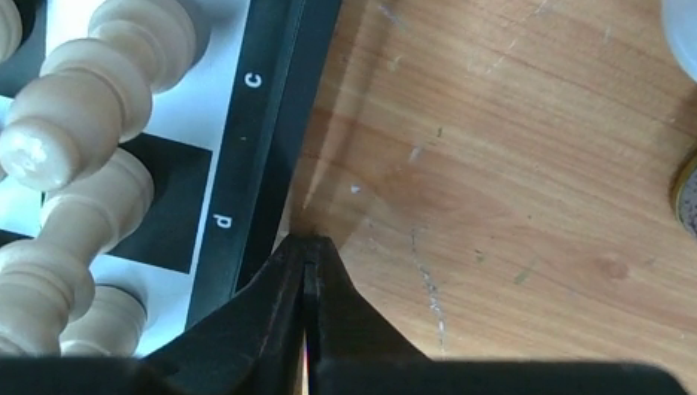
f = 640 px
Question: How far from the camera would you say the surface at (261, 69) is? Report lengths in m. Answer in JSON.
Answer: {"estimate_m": 0.120}

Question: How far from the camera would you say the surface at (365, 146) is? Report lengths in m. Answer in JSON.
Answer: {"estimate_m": 0.136}

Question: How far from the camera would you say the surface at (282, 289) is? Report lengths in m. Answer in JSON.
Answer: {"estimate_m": 0.107}

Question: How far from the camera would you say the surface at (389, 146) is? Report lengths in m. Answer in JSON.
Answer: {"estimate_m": 0.135}

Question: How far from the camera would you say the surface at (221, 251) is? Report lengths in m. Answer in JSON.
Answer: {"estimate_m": 0.142}

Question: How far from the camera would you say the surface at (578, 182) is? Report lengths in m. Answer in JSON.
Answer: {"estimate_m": 0.139}

